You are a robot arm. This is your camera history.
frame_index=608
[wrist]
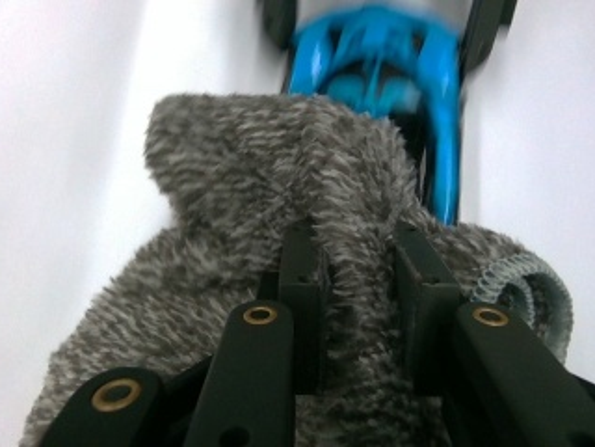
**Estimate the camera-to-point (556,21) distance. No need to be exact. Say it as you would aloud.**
Seventeen centimetres

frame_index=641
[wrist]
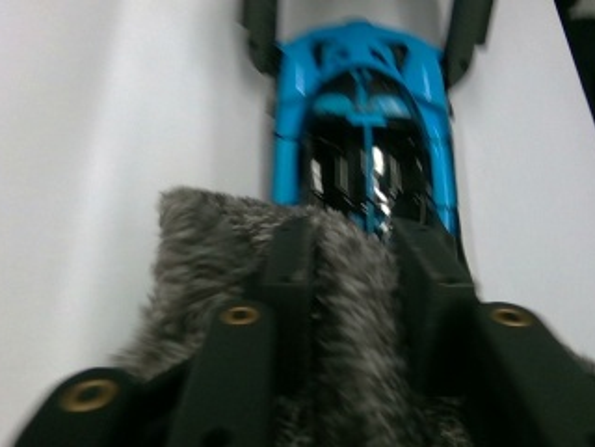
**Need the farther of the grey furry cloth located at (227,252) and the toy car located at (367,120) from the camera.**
The toy car

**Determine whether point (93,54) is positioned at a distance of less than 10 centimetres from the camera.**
No

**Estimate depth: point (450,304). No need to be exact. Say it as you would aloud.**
Seven centimetres

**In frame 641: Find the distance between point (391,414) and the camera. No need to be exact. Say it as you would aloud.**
Eight centimetres

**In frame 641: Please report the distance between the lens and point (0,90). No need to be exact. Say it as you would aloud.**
Eighteen centimetres

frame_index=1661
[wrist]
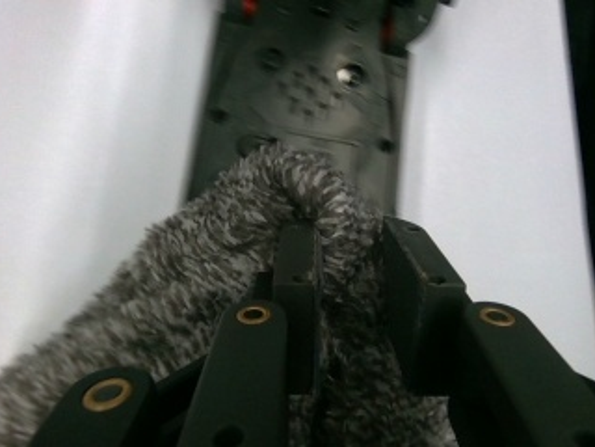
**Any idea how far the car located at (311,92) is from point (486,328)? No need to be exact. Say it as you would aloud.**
Nine centimetres

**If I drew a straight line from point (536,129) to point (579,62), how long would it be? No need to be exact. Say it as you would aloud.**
Sixteen centimetres

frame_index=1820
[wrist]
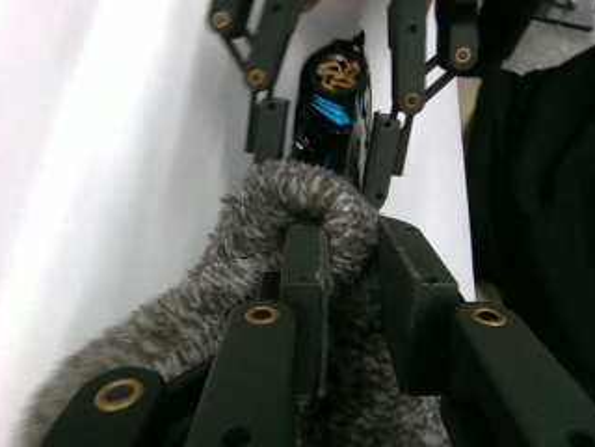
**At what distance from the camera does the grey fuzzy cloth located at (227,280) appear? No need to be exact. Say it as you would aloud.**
Eleven centimetres

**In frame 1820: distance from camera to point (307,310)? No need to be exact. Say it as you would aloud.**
Eight centimetres

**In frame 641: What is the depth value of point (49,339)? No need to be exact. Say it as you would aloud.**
Fifteen centimetres

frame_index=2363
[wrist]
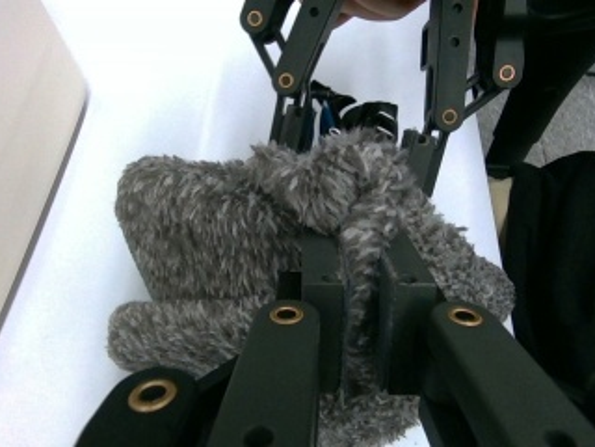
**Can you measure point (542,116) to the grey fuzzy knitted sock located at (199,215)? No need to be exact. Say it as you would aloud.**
Fifty-one centimetres

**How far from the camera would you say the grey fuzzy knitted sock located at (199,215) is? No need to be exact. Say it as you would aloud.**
Eleven centimetres

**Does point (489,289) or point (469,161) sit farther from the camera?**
Point (469,161)

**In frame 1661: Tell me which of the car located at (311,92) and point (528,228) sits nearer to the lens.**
The car located at (311,92)

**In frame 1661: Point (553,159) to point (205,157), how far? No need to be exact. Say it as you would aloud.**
Fifteen centimetres

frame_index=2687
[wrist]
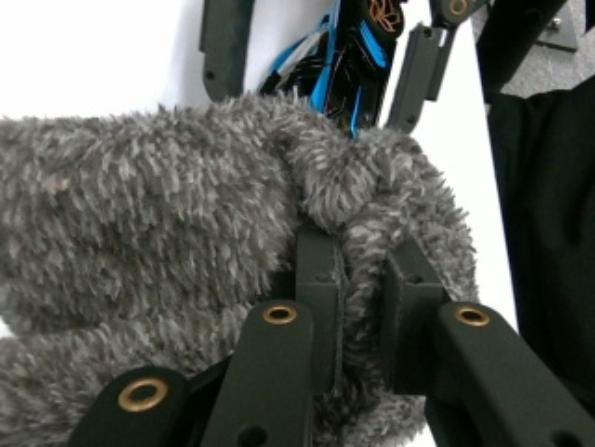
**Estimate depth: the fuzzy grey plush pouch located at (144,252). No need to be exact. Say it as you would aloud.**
Nine centimetres

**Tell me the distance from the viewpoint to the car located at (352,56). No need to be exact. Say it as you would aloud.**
Fourteen centimetres

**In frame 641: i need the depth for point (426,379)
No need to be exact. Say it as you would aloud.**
Eight centimetres

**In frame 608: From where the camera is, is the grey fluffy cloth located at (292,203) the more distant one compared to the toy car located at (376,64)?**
No

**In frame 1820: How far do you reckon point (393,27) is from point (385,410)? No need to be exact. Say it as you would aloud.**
Twelve centimetres

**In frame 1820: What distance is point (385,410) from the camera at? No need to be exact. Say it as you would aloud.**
Ten centimetres

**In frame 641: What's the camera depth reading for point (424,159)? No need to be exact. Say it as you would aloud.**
Fourteen centimetres

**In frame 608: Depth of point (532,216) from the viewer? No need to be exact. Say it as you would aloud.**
Fifteen centimetres

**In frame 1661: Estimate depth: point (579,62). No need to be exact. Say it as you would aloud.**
Twenty-eight centimetres

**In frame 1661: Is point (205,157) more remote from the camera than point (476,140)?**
No

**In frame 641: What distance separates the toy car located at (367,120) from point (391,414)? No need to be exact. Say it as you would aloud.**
Ten centimetres

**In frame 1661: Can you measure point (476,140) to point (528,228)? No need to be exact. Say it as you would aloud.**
Four centimetres

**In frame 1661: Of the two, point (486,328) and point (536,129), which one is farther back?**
Point (536,129)

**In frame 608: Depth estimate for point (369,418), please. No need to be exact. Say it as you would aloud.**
Eight centimetres

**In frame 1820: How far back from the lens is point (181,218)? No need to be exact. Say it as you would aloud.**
Twenty centimetres

